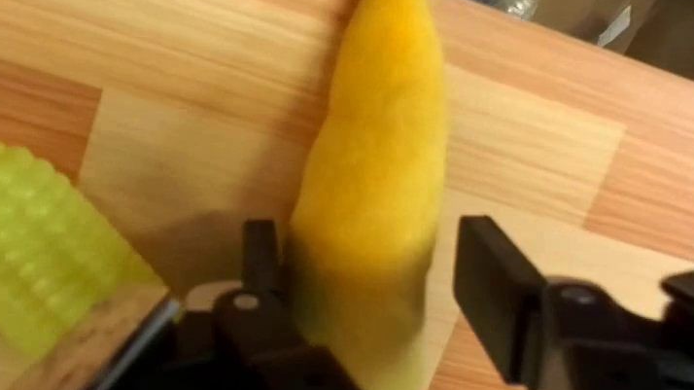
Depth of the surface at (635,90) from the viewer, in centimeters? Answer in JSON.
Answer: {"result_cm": 19.9}
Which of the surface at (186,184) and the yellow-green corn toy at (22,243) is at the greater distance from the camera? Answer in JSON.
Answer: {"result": "surface at (186,184)"}
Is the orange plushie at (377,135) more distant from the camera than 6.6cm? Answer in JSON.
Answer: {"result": true}
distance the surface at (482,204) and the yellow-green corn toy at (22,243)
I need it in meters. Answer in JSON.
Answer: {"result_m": 0.118}
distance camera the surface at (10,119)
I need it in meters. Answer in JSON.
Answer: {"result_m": 0.161}
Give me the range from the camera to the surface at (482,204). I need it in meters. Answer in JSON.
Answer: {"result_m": 0.197}
